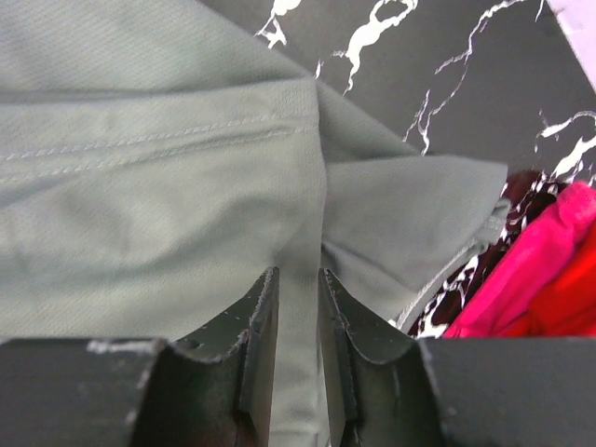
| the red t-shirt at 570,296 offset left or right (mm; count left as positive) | -129 |
